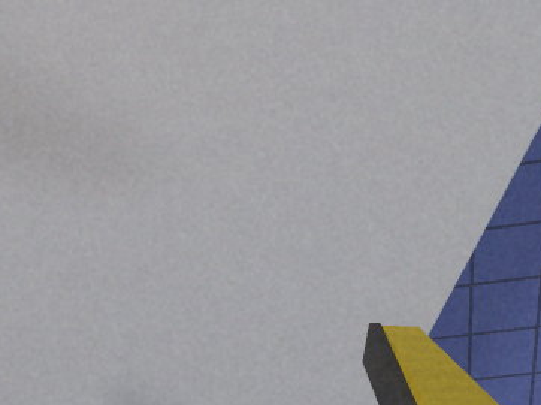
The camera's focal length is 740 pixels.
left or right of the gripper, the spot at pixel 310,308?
right
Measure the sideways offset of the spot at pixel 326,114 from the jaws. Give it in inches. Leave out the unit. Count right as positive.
1.4
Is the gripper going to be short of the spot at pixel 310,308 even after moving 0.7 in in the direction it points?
yes
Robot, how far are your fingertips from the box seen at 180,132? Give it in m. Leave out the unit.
0.046
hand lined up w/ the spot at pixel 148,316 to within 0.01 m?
no
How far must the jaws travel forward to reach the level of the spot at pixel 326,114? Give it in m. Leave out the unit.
0.035
